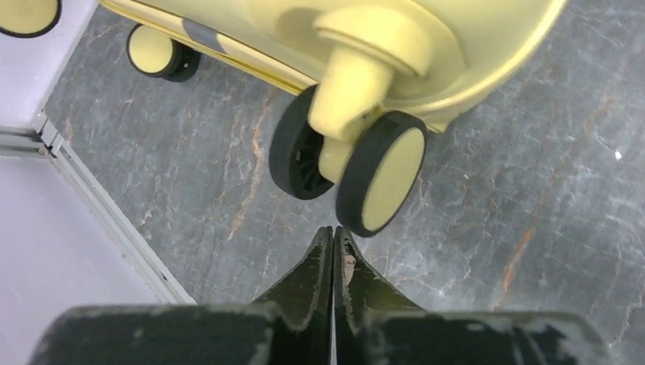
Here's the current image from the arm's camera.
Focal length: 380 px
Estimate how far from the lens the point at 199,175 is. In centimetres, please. Roughly 42.1 centimetres.
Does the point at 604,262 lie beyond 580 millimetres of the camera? no
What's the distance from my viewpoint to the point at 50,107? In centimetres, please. Roughly 52.4 centimetres.
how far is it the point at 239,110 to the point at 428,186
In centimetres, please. 20.8 centimetres
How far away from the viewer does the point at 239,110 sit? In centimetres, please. About 40.1 centimetres.
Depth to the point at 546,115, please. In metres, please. The point at 546,115 sits about 0.287 metres away.
